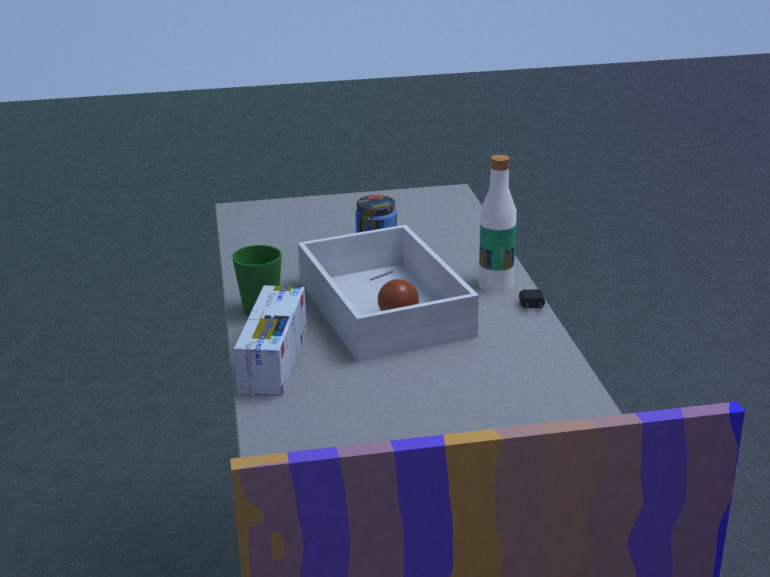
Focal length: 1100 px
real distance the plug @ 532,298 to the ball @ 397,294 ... 0.23 m
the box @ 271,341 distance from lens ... 1.58 m
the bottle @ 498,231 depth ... 1.83 m
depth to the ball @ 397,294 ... 1.74 m
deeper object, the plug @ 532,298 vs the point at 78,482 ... the point at 78,482
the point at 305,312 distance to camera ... 1.75 m
